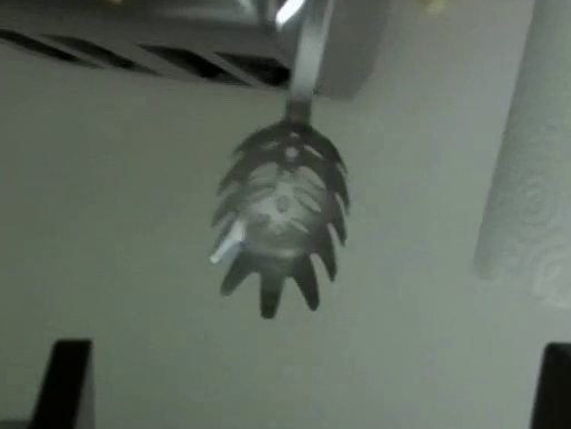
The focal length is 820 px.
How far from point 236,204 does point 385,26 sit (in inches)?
12.67

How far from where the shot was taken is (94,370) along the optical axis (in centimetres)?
69.2

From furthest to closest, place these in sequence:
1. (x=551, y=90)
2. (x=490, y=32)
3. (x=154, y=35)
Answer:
(x=490, y=32) > (x=154, y=35) > (x=551, y=90)

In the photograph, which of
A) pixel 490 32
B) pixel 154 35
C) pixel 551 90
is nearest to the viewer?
pixel 551 90

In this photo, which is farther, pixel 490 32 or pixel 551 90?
pixel 490 32

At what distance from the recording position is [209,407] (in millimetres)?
676

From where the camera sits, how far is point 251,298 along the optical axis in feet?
2.194

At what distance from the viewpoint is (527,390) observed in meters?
0.640

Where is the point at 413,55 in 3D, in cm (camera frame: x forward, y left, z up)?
(64.1, -9.1, 11.6)

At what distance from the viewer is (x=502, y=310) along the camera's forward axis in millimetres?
641

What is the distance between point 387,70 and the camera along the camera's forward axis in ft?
2.114

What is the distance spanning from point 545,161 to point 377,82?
0.371 m

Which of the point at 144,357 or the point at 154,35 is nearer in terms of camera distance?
the point at 154,35

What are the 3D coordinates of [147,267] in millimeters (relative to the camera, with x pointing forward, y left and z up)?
(681, 116, -45)

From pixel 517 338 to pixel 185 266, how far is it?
0.851 ft

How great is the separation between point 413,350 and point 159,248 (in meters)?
0.218

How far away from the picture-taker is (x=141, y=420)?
68.6cm

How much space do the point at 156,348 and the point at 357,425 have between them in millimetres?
175

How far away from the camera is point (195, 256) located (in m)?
0.675

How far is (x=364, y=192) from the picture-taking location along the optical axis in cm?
65.2

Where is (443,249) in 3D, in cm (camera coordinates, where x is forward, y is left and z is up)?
(64.5, -11.6, -2.8)

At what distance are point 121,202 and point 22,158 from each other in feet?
0.323
